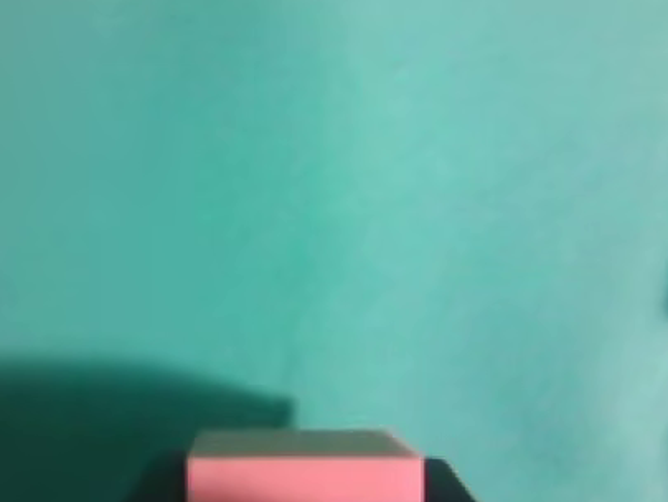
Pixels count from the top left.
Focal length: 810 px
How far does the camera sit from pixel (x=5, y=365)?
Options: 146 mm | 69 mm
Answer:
146 mm
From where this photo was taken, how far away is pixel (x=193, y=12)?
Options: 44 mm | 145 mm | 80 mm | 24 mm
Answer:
145 mm
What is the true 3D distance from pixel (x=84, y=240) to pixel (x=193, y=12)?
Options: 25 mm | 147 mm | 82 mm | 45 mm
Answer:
45 mm
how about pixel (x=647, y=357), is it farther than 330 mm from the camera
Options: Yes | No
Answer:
No
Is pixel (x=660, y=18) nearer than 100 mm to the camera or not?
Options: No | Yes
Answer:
No
